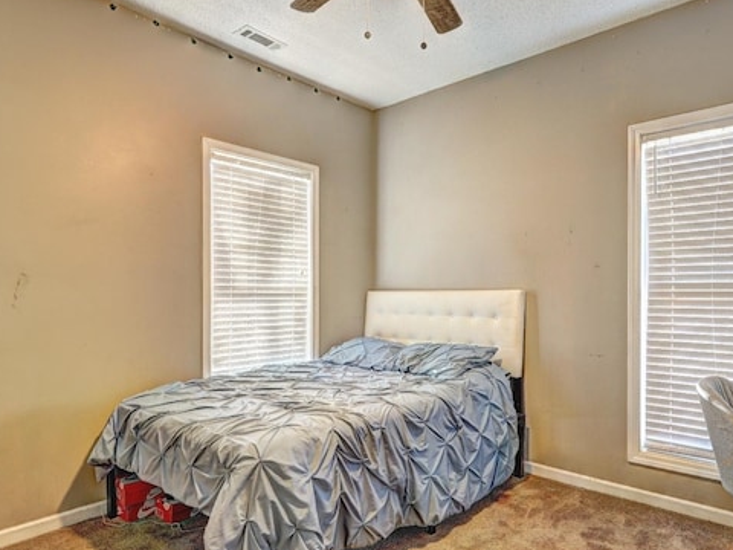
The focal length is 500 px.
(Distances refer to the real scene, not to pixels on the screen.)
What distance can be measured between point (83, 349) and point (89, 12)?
1.83m

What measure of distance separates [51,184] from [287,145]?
1.56 meters

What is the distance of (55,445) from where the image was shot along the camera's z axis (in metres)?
2.73

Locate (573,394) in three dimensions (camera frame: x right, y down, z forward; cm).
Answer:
(134, 78, 309)

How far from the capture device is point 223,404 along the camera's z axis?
253 centimetres

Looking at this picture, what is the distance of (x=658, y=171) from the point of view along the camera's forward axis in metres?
2.79

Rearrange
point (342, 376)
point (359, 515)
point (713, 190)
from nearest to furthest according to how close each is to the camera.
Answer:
point (359, 515), point (713, 190), point (342, 376)

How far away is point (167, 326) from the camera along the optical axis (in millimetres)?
3118

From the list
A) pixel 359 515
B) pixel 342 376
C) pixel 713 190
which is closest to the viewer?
pixel 359 515

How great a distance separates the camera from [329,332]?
4041mm

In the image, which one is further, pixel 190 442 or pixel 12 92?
pixel 12 92

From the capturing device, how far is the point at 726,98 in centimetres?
253

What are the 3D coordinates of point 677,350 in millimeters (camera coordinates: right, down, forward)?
(1777, 432, 2692)

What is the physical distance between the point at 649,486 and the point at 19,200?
3741 mm

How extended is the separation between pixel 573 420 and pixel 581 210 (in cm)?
136

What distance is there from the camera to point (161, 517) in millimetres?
2563

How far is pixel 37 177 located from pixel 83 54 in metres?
0.73

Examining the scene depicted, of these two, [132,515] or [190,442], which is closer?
[190,442]

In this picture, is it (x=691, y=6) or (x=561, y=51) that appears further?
(x=561, y=51)

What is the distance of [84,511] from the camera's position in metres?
2.80

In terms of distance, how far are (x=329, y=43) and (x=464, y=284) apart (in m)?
1.91

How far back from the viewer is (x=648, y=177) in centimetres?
282

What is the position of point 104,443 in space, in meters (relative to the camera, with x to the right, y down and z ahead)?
(-1.34, 0.87, 2.64)
